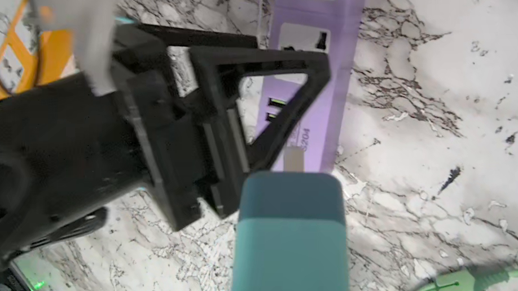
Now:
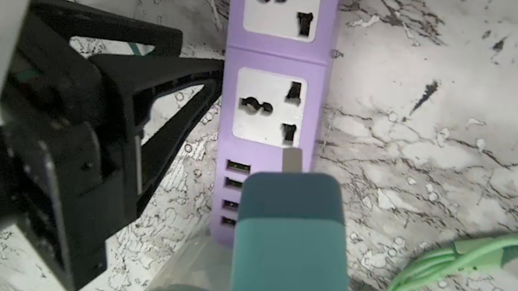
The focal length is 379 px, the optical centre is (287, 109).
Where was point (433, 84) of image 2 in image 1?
[456, 169]
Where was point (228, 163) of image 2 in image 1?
hidden
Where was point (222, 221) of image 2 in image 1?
hidden
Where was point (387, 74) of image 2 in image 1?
[416, 159]
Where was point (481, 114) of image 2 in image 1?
[500, 197]
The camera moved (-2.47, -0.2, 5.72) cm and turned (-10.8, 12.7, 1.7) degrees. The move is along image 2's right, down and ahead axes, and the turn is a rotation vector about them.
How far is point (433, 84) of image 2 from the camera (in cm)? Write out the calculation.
Match in image 1: (456, 169)
Lens distortion: small
Without the rotation = (456, 169) rotated by (10.8, -12.7, -1.7) degrees = (362, 92)
Shift in x = 362 - 433 = -71 px
Pixels from centre = 362 - 287 = 75 px
Depth = (focal length * move right - pixels from centre * move ahead) / shift = (379 * (-2.47) - 75 * 5.72) / (-71) = (-936.13 - 429) / (-71) = -1365.13 / (-71) = 19.2 cm
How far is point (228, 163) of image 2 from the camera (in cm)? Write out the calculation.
Match in image 1: hidden, so can't triangulate
Depth by eye: about 19.4 cm
